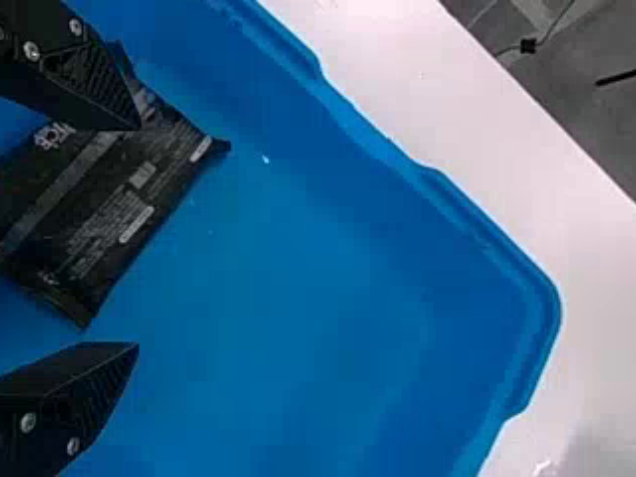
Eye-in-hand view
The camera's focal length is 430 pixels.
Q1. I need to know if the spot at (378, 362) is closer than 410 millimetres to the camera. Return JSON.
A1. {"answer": true}

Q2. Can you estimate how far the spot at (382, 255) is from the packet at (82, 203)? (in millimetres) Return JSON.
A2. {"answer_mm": 191}

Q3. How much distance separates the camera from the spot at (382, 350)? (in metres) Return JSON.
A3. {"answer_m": 0.296}

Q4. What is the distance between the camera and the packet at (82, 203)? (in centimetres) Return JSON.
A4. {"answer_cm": 20.8}

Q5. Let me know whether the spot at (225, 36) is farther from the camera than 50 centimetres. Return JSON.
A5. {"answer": false}

